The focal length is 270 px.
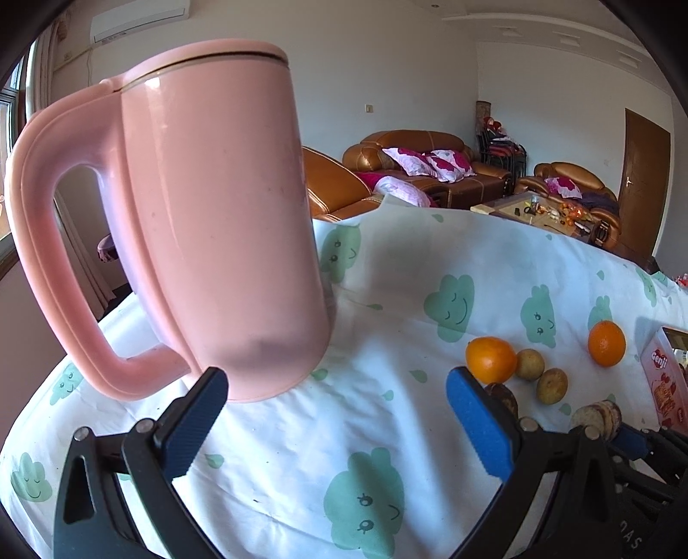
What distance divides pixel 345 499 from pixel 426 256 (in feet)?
0.67

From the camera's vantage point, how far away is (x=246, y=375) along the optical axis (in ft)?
0.52

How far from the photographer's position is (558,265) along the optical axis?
205 mm

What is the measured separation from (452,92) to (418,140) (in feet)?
4.82

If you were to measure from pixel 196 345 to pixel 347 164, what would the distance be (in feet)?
8.29

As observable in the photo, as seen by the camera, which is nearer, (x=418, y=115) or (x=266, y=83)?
(x=266, y=83)

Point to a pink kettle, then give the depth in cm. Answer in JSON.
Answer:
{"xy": [207, 223], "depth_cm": 10.4}

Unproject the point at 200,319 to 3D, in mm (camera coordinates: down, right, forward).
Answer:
(13, -72, 127)

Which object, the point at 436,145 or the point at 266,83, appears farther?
the point at 436,145

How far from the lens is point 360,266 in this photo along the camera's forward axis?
24.6cm

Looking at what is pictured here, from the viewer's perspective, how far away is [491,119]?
2892 mm

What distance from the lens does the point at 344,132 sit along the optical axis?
2.23m

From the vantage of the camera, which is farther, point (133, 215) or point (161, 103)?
point (133, 215)

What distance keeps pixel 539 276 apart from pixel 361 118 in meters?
2.69

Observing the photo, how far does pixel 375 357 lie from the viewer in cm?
18.2

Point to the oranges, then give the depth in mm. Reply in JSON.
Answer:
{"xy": [490, 359], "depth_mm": 153}

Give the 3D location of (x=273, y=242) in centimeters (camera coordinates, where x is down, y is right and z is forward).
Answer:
(-2.7, -3.3, 13.2)

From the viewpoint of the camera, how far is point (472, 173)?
8.454ft

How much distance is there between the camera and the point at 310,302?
0.18 m
